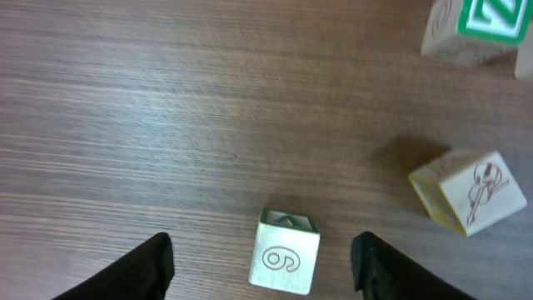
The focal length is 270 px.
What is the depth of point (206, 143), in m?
0.16
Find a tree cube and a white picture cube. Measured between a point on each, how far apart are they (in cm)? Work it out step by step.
Tree cube: pixel (476, 29), depth ≈ 12.2 cm
White picture cube: pixel (287, 237), depth ≈ 12.9 cm
Difference across the image ≈ 12.9 cm
Depth difference = 12.9 - 12.2 = 0.7 cm
Total distance = √(difference across the image² + depth difference²) = √(12.9² + 0.7²) = 12.9 cm
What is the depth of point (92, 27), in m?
0.17
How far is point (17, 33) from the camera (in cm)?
16.7
